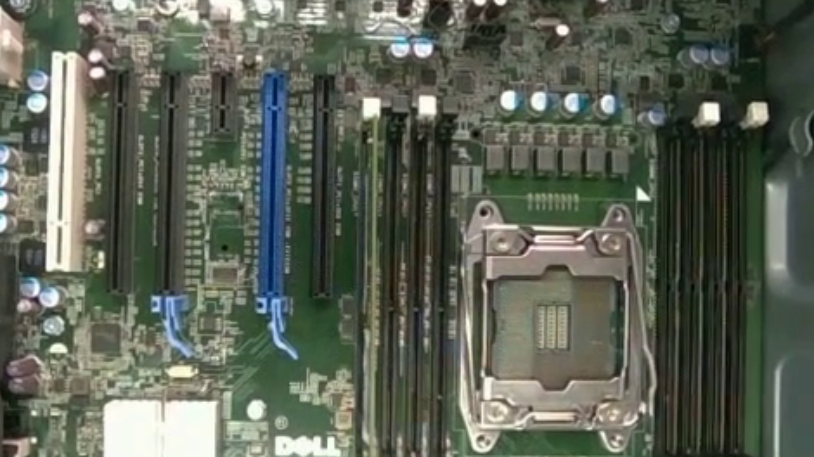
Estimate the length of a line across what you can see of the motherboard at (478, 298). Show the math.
True span ≈ 30.4 cm
Endpoints: (21, 308), (759, 292)
Apparent span = √((759 − 21)² + (308 − 292)²) = 738 px
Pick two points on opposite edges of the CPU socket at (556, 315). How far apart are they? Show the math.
True span ≈ 8.3 cm
Endpoints: (556, 227), (556, 430)
Apparent span = 430 − 227 = 203 px
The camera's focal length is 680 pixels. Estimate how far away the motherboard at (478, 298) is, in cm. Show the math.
Depth = focal length × true span ÷ apparent span = 680 × 30.4 ÷ 738 = 28.0 cm
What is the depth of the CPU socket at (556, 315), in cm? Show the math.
Depth = focal length × true span ÷ apparent span = 680 × 8.3 ÷ 203 = 27.8 cm
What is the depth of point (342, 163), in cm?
28.3
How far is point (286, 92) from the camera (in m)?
0.278
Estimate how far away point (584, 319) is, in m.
0.283
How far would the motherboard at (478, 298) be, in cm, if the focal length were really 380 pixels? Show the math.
Depth = focal length × true span ÷ apparent span = 380 × 30.4 ÷ 738 = 15.7 cm
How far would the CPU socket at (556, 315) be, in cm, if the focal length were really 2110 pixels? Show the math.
Depth = focal length × true span ÷ apparent span = 2110 × 8.3 ÷ 203 = 86.3 cm
